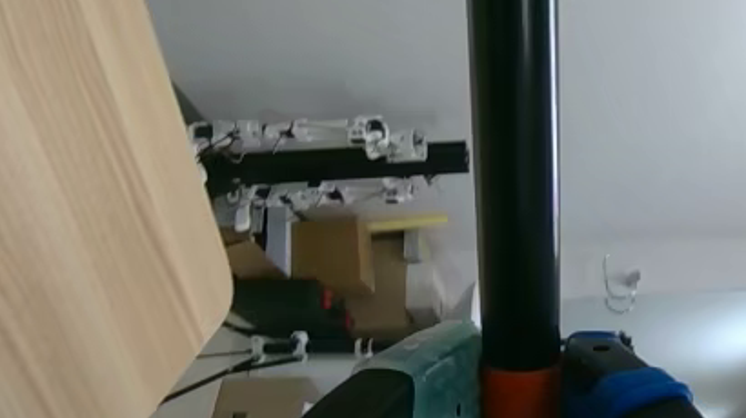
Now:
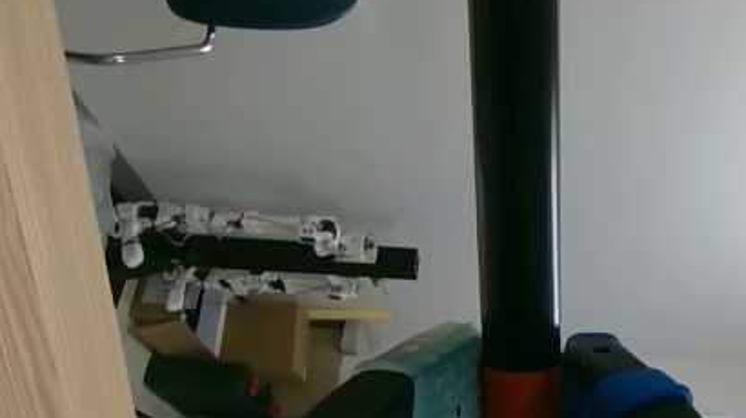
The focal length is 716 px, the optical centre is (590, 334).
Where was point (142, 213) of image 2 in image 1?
[199, 133]
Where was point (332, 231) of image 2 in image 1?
[380, 130]
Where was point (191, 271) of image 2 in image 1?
[253, 190]
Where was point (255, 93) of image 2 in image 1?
out of view
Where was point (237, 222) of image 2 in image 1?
[289, 132]
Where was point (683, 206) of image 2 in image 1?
[729, 64]
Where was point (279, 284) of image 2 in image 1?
[337, 194]
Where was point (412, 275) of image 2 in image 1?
[463, 168]
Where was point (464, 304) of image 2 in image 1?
hidden
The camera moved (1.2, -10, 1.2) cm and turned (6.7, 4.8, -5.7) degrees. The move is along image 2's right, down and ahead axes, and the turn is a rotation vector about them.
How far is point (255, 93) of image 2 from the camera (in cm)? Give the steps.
Match in image 1: out of view, so can't triangulate
Depth by eye ≈ 151.2 cm
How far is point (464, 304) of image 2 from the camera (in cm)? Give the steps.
Match in image 1: hidden, so can't triangulate
Depth by eye ≈ 234.1 cm
